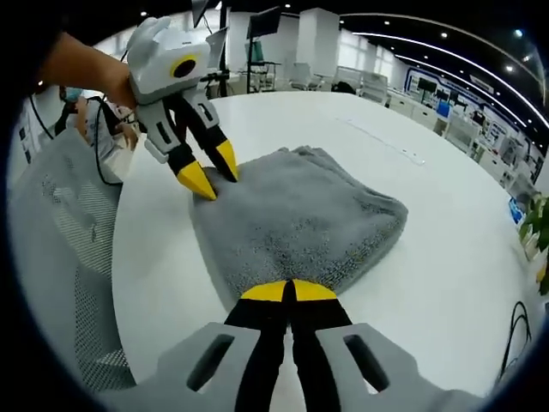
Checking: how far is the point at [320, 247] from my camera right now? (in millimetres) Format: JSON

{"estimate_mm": 139}

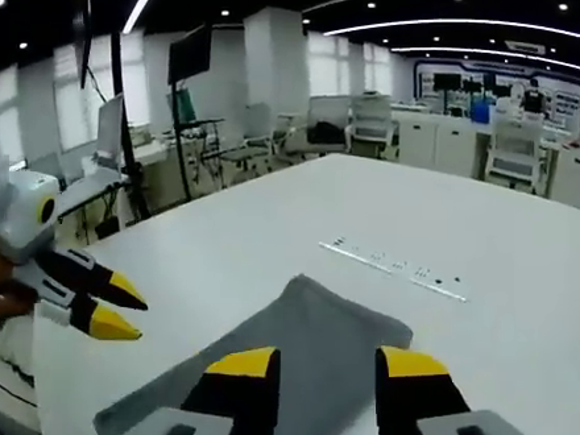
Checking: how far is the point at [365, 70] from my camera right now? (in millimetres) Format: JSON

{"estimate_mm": 5942}

